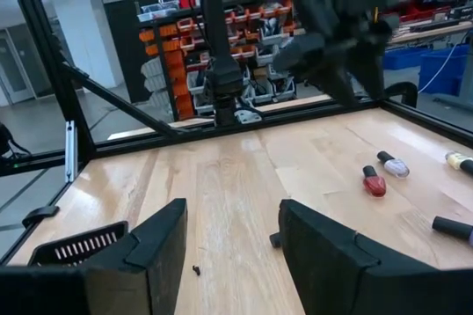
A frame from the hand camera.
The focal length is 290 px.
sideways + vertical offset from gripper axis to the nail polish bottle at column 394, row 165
272 millimeters to the right and 100 millimeters down
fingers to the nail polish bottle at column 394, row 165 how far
414 millimeters
